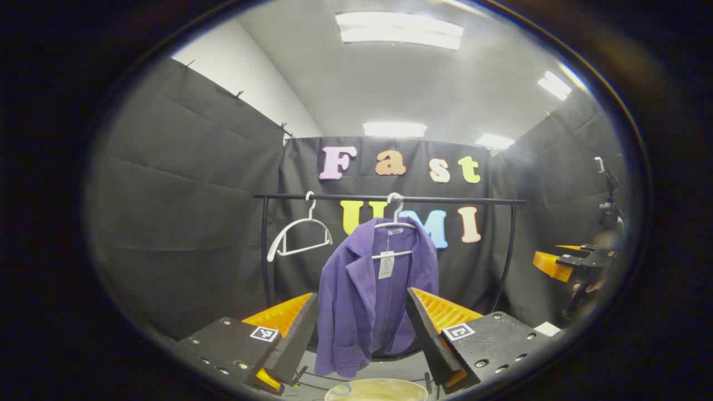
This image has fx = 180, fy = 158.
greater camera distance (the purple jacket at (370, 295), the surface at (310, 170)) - The surface at (310, 170)
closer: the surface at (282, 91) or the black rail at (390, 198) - The black rail at (390, 198)
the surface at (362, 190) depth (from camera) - 4.4 ft
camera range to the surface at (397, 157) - 4.6 ft
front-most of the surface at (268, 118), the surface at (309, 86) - The surface at (268, 118)
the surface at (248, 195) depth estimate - 3.5 ft
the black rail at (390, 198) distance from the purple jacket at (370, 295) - 1.1 ft
